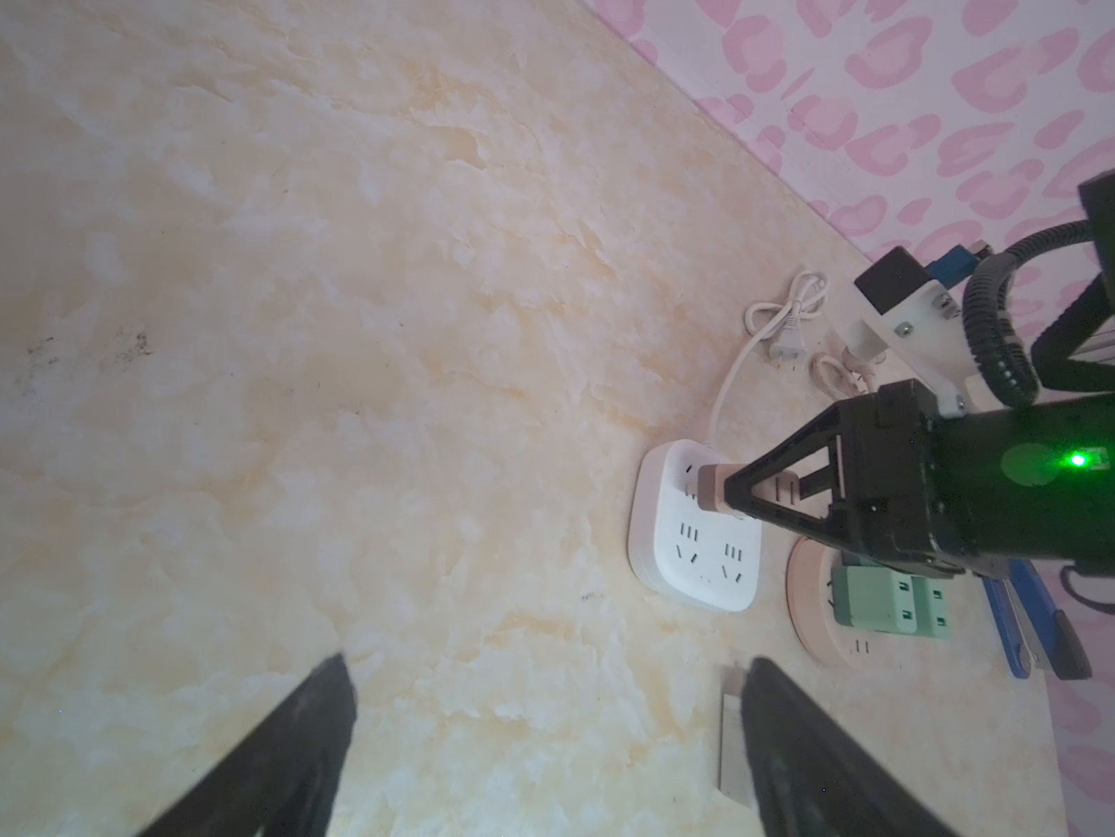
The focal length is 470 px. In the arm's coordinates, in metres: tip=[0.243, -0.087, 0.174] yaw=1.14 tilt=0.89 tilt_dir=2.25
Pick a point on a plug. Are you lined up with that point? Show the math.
Plug: pixel (713, 489)
Where the gripper would land, going straight down: (373, 621)
Offset right in the image ≈ 0.181 m
Offset up in the image ≈ 0.068 m
Image right, in the arm's axes = (cos(yaw), sin(yaw)) = (cos(1.14), sin(1.14)) = (0.418, 0.909)
Image up, in the arm's axes = (-sin(yaw), cos(yaw)) = (-0.909, 0.418)
Move = offset right × image right + offset up × image up = 0.181 × (0.418, 0.909) + 0.068 × (-0.909, 0.418) = (0.014, 0.193) m
Goal = tip + move = (0.243, -0.087) + (0.014, 0.193) = (0.257, 0.106) m
Distance to move = √(0.014² + 0.193²) = 0.194 m
Lined up (within 0.02 m)? 0.194 ≥ 0.02, so no
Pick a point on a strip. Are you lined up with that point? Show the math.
Strip: pixel (688, 559)
Where the gripper would land, going straight down: (373, 621)
Offset right in the image ≈ 0.188 m
Offset up in the image ≈ 0.030 m
Image right, in the arm's axes = (cos(yaw), sin(yaw)) = (cos(1.14), sin(1.14)) = (0.418, 0.909)
Image up, in the arm's axes = (-sin(yaw), cos(yaw)) = (-0.909, 0.418)
Move = offset right × image right + offset up × image up = 0.188 × (0.418, 0.909) + 0.030 × (-0.909, 0.418) = (0.051, 0.183) m
Goal = tip + move = (0.243, -0.087) + (0.051, 0.183) = (0.294, 0.096) m
Distance to move = √(0.051² + 0.183²) = 0.190 m
Lined up (within 0.02 m)? 0.190 ≥ 0.02, so no
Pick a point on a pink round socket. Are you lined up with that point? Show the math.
Pink round socket: pixel (826, 623)
Where the gripper would land, going straight down: (373, 621)
Offset right in the image ≈ 0.327 m
Offset up in the image ≈ -0.013 m
Image right, in the arm's axes = (cos(yaw), sin(yaw)) = (cos(1.14), sin(1.14)) = (0.418, 0.909)
Image up, in the arm's axes = (-sin(yaw), cos(yaw)) = (-0.909, 0.418)
Move = offset right × image right + offset up × image up = 0.327 × (0.418, 0.909) + (-0.013) × (-0.909, 0.418) = (0.149, 0.292) m
Goal = tip + move = (0.243, -0.087) + (0.149, 0.292) = (0.392, 0.205) m
Distance to move = √(0.149² + 0.292²) = 0.328 m
Lined up (within 0.02 m)? 0.328 ≥ 0.02, so no
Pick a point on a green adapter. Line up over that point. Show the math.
Green adapter: pixel (890, 602)
Where the gripper would land, going straight down: (373, 621)
Offset right in the image ≈ 0.338 m
Offset up in the image ≈ 0.002 m
Image right, in the arm's axes = (cos(yaw), sin(yaw)) = (cos(1.14), sin(1.14)) = (0.418, 0.909)
Image up, in the arm's axes = (-sin(yaw), cos(yaw)) = (-0.909, 0.418)
Move = offset right × image right + offset up × image up = 0.338 × (0.418, 0.909) + 0.002 × (-0.909, 0.418) = (0.139, 0.308) m
Goal = tip + move = (0.243, -0.087) + (0.139, 0.308) = (0.382, 0.221) m
Distance to move = √(0.139² + 0.308²) = 0.338 m
Already lined up (within 0.02 m)? 0.338 ≥ 0.02, so no
